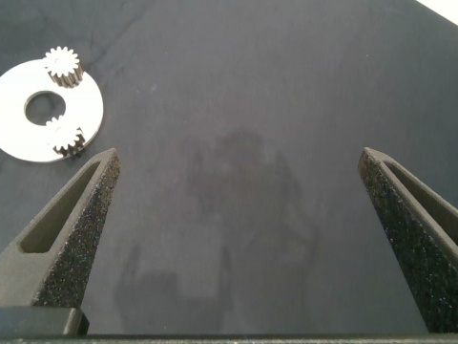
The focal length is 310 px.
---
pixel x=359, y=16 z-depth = 524 millimetres
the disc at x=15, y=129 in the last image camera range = 356 millimetres
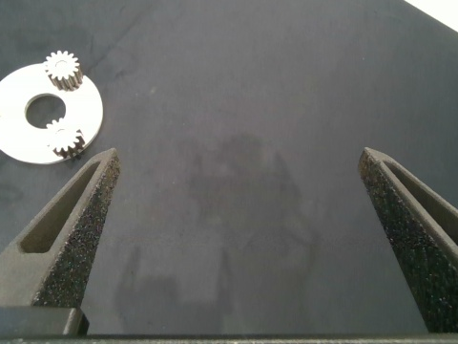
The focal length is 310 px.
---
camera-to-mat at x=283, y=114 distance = 450 millimetres
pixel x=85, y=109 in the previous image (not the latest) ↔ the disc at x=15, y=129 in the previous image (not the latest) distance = 84 millimetres
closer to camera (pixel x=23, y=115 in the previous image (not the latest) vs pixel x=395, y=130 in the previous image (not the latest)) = pixel x=23, y=115 in the previous image (not the latest)
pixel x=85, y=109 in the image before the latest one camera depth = 380 millimetres
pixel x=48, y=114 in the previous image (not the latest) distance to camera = 374 millimetres
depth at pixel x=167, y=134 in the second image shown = 405 millimetres
